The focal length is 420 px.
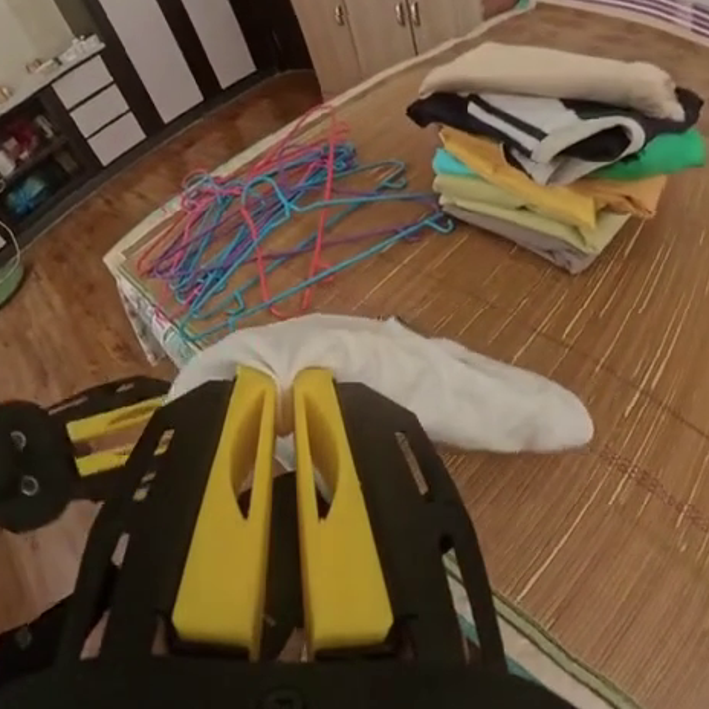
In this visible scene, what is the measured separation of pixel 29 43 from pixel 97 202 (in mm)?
1263

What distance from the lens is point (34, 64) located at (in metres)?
1.877

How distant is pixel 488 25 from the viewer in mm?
1266

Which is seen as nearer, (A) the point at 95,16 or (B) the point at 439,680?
(B) the point at 439,680

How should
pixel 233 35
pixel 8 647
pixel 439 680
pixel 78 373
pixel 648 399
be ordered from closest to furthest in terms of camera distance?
pixel 439 680, pixel 8 647, pixel 648 399, pixel 78 373, pixel 233 35

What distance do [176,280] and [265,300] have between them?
7.22 inches

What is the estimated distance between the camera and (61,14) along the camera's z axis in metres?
1.822

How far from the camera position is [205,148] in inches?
90.95

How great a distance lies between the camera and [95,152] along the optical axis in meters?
2.244

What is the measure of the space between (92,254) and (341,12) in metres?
1.725

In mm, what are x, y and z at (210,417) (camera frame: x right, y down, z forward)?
(-32, 14, 91)

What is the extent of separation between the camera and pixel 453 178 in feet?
1.927

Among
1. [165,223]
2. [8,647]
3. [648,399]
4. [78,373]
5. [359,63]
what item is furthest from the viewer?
[359,63]

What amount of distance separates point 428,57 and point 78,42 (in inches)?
89.27

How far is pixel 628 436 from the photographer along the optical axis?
40.4 cm

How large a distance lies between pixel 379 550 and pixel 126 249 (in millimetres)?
887

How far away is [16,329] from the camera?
5.463 feet

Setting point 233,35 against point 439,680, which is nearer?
point 439,680

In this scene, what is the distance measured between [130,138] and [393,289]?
8.842ft

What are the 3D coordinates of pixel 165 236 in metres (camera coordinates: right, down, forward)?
(-0.362, -0.237, 0.763)

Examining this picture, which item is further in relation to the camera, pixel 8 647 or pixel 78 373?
pixel 78 373

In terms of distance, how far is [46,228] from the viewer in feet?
7.173

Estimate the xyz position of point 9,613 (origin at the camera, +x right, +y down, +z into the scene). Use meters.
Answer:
(-0.999, 0.790, 0.852)
